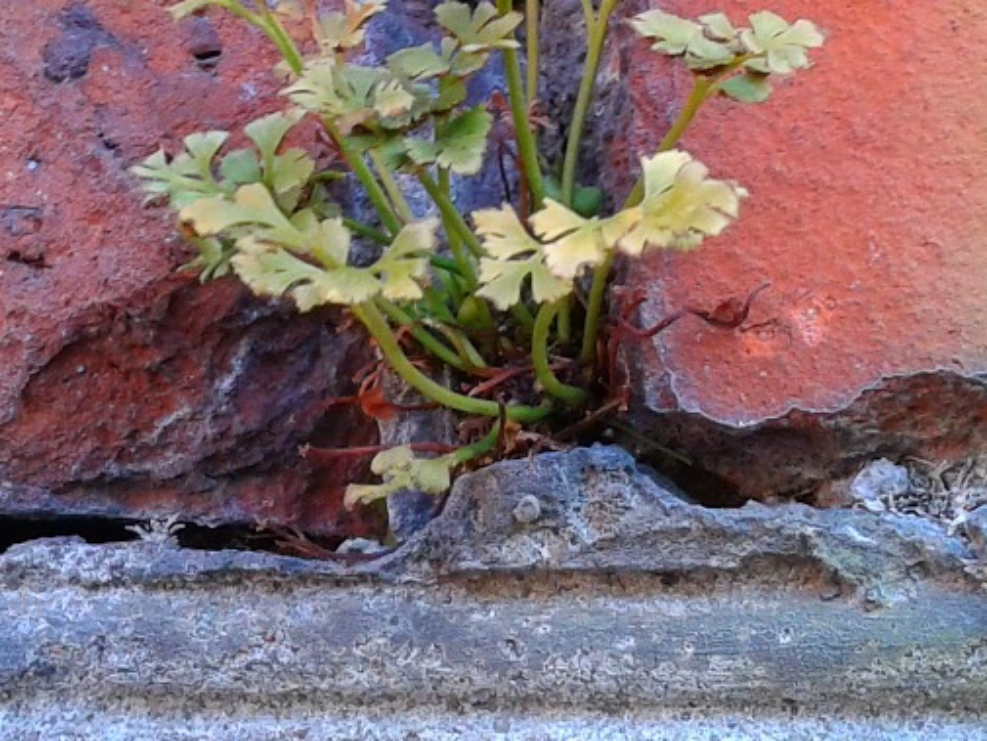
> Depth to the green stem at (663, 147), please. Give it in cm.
about 22.4cm
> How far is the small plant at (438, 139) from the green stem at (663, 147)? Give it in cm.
about 1.7cm
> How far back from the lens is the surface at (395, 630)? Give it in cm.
about 22.5cm
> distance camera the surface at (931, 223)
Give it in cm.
about 22.9cm
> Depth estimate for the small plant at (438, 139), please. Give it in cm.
about 22.9cm
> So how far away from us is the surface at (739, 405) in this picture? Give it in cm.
about 22.8cm
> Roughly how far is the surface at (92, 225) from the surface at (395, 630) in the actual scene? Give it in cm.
about 4.9cm
